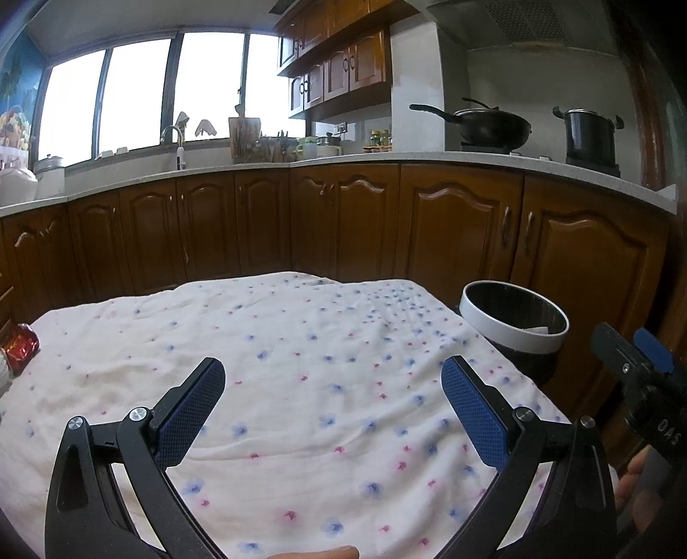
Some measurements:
- Is the spot at pixel (489,282) further back in the scene than the spot at pixel (136,234)?
- No.
- What is the depth value of the spot at pixel (211,445)?
- Around 17.9 centimetres.
- Is the spot at pixel (259,450) nearer the camera than the spot at pixel (282,413), or is it the reverse?
- The spot at pixel (259,450).
- Depth reading at the spot at pixel (380,320)?
- Around 37.5 centimetres.
- Looking at this photo, what's the depth of the spot at pixel (153,235)?
- Around 124.7 centimetres.
